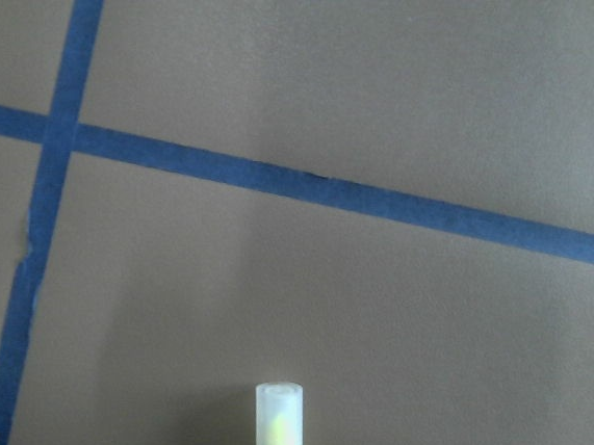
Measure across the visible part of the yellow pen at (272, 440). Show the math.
True size ≈ 1.6 cm
Endpoints: (256, 440), (302, 440)
Size in pixels = 302 - 256 = 46 px
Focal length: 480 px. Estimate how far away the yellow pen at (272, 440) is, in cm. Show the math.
Depth = focal length × true size / size in pixels = 480 × 1.6 / 46 = 16.7 cm
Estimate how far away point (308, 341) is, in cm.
17.0
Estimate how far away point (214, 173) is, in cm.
16.8
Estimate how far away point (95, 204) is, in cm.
16.7
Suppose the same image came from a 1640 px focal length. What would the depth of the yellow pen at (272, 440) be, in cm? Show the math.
Depth = focal length × true size / size in pixels = 1640 × 1.6 / 46 = 57.0 cm
